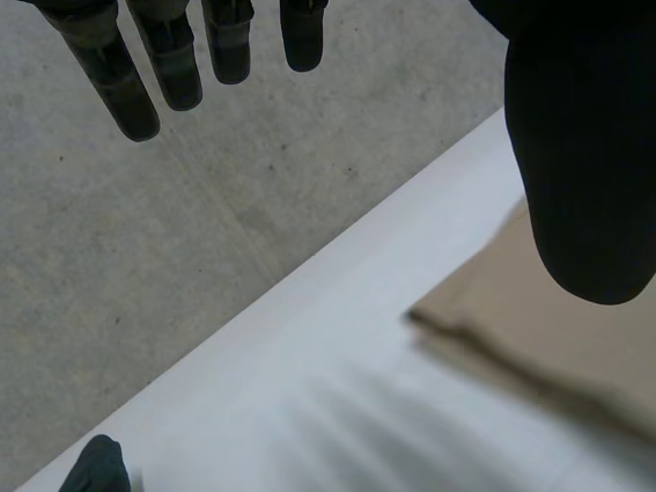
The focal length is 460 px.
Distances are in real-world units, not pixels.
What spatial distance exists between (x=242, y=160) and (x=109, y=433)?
41.0cm

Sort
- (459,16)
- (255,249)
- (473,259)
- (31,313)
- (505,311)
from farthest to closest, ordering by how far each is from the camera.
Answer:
1. (459,16)
2. (255,249)
3. (31,313)
4. (473,259)
5. (505,311)

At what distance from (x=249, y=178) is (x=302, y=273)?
16.6 cm

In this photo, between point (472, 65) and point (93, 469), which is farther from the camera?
point (472, 65)

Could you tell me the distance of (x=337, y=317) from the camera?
45.7 centimetres

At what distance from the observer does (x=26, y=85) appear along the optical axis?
56.8 cm

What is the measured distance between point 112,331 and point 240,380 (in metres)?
0.259

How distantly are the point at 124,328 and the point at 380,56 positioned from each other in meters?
0.595

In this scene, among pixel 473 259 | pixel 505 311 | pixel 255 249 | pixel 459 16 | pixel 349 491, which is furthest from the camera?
pixel 459 16

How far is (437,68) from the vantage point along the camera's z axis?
0.822 m

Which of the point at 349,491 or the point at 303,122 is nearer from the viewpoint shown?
the point at 349,491

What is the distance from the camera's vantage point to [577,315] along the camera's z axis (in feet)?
0.893

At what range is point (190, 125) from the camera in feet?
2.141

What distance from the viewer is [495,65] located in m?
0.877

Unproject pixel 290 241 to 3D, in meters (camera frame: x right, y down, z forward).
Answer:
(-0.059, -0.007, 0.720)

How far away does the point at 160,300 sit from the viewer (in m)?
0.642

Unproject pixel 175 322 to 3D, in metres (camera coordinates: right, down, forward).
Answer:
(-0.221, 0.110, 0.651)

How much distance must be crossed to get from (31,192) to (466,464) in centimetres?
59.7

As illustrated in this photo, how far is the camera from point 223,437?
1.256 feet

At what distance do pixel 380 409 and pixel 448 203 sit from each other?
335 millimetres

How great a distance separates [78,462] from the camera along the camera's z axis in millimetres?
348

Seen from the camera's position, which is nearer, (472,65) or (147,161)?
(147,161)

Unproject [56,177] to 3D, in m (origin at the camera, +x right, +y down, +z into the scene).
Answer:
(-0.358, -0.090, 0.585)
